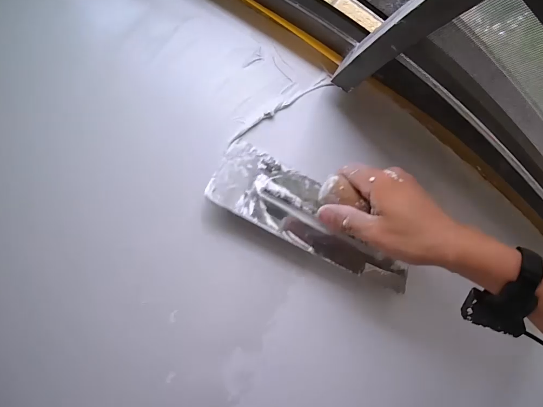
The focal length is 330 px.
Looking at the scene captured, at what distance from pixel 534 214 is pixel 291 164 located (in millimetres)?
403

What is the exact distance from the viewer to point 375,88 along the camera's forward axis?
0.38 m

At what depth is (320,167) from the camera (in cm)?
37.1

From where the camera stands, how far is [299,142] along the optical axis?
368 mm

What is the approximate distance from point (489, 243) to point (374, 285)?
158mm

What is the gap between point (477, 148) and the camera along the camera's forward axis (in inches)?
14.62

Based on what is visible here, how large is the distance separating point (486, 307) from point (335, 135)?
25.3 cm

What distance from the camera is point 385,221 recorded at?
10.40 inches

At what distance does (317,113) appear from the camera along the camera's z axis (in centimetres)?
37.5

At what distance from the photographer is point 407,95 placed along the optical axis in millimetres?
368

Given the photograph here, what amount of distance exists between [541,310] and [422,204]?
149 mm

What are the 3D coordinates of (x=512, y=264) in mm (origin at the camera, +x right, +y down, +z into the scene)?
(193, 49, 215)

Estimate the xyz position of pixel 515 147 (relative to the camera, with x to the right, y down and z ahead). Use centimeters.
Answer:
(25.6, -6.7, 28.3)

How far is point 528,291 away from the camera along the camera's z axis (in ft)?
0.68

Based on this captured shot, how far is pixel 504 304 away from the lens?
22.9cm

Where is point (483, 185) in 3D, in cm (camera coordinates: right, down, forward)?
(31.3, -3.2, 42.6)
